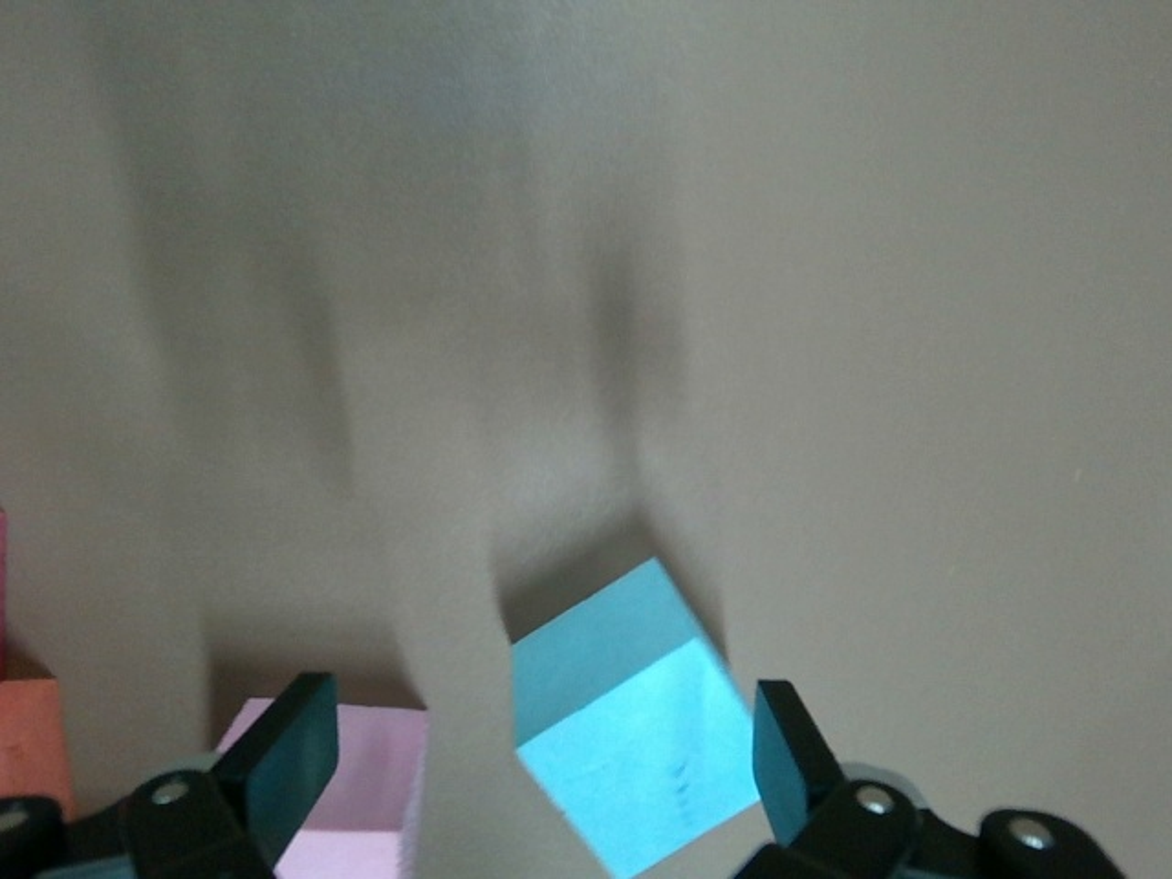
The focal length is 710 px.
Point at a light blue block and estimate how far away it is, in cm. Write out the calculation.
Pixel: (632, 715)
Edges: (562, 616), (698, 835)
Size in pixels = √((698 - 562)² + (835 - 616)²) = 258 px
Actual size ≈ 7.9 cm
Distance = focal length · actual size / size in pixels = 710 · 7.9 / 258 = 21.7 cm
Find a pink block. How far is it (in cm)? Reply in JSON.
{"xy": [359, 832], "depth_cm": 19.8}
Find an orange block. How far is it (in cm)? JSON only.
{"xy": [33, 759], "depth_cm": 23.0}
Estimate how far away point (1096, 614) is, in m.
0.277
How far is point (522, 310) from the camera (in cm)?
22.7
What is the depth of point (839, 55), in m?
0.219
